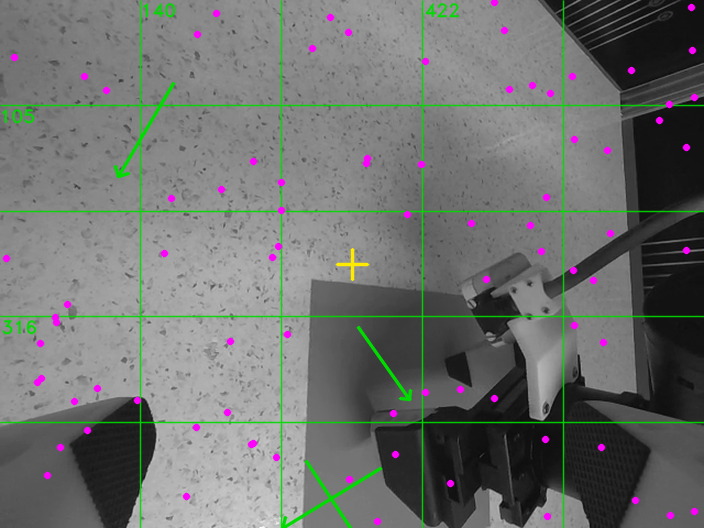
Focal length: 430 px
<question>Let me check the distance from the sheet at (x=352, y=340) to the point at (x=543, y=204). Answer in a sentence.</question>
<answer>The distance is about 31 cm.</answer>
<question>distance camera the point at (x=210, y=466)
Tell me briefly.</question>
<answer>Maybe 21 cm.</answer>
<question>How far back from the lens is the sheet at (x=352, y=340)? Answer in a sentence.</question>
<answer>The camera is 28 cm from the sheet at (x=352, y=340).</answer>
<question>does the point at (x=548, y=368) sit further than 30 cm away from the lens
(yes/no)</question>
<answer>no</answer>
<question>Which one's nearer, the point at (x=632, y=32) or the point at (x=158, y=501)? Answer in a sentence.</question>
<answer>The point at (x=158, y=501) is nearer.</answer>
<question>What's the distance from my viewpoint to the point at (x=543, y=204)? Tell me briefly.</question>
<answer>Roughly 47 cm from the viewpoint.</answer>
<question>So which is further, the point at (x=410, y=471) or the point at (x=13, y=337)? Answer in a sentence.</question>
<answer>It would be the point at (x=410, y=471).</answer>
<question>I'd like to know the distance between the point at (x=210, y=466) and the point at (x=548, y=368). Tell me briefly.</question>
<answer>18 cm</answer>
